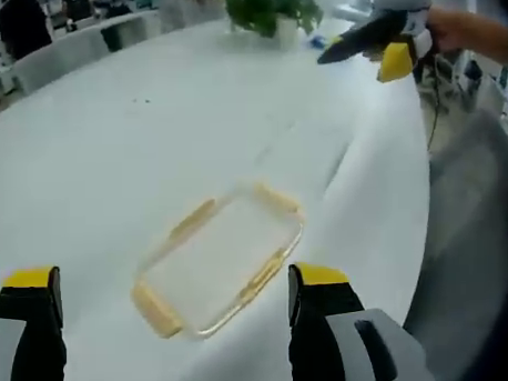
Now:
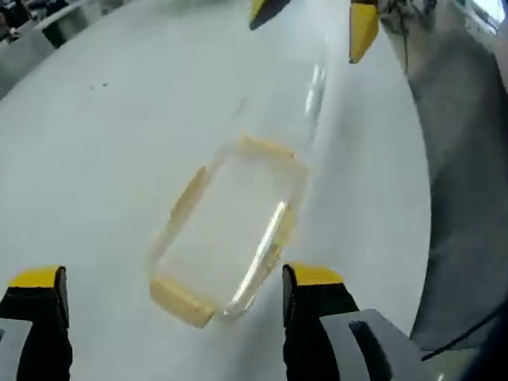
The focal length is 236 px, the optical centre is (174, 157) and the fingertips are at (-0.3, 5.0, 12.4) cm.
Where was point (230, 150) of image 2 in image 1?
[241, 193]
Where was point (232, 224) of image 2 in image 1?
[223, 256]
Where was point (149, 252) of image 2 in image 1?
[141, 261]
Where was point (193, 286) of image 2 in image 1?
[172, 300]
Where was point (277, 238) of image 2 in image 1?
[258, 278]
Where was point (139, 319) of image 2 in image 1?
[115, 315]
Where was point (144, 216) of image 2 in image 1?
[148, 228]
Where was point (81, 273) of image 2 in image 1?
[76, 265]
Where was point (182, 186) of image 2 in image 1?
[190, 211]
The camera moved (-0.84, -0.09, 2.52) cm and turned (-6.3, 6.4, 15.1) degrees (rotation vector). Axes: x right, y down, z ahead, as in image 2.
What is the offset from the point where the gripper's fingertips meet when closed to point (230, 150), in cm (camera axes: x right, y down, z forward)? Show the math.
Same point in image 1: (241, 193)
Lens distortion: too large to triangulate
Depth by eye: about 27.6 cm
Right of the camera = (x - centre x) * depth / focal length = (230 - 174) * 27.6 / 236 = 6.5 cm
Down from the camera = (y - centre y) * depth / focal length = (150 - 157) * 27.6 / 236 = -0.8 cm
Offset = (right, down, depth) - fingertips = (6.5, -0.8, 27.6) - (-0.3, 5.0, 12.4) = (6.8, -5.8, 15.2) cm
Between the fingers? no
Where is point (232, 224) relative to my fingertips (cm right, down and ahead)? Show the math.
Same point in image 1: (223, 256)
Lens distortion: too large to triangulate
Depth by eye: about 21.9 cm
Right of the camera: about 5.6 cm
Down from the camera: about 6.5 cm
Offset = (right, down, depth) - fingertips = (5.6, 6.5, 21.9) - (-0.3, 5.0, 12.4) = (5.9, 1.5, 9.5) cm
Between the fingers? no
